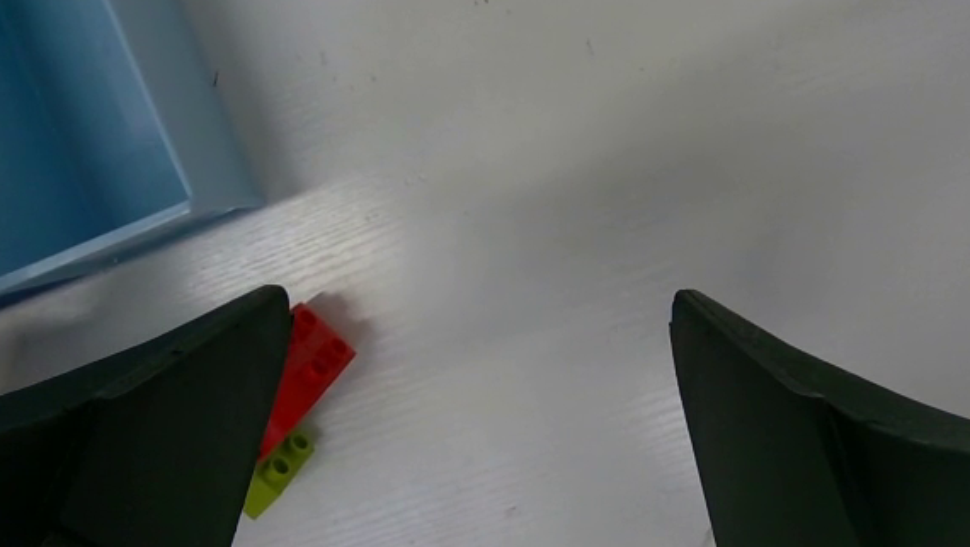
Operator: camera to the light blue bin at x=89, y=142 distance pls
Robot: 0.277 meters
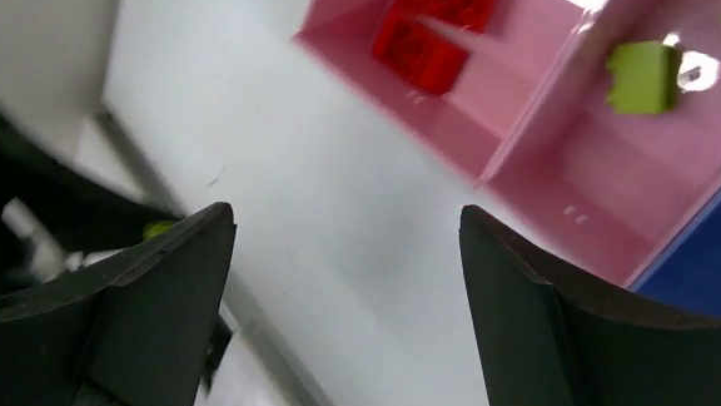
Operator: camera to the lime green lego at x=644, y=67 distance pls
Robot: 0.215 meters
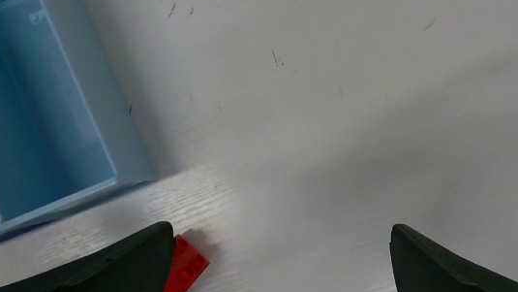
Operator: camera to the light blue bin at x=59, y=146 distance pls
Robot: 0.280 meters
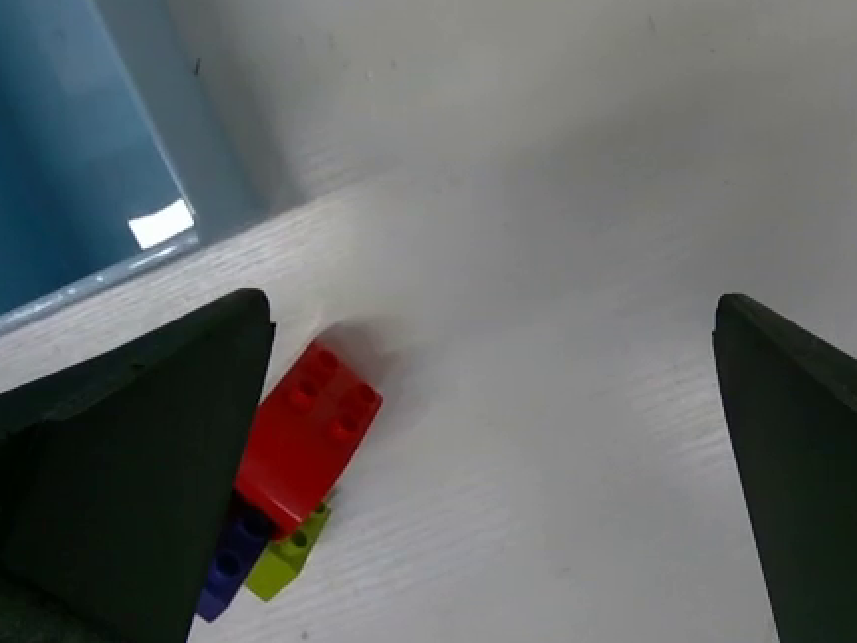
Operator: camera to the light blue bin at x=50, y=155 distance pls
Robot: 0.261 meters
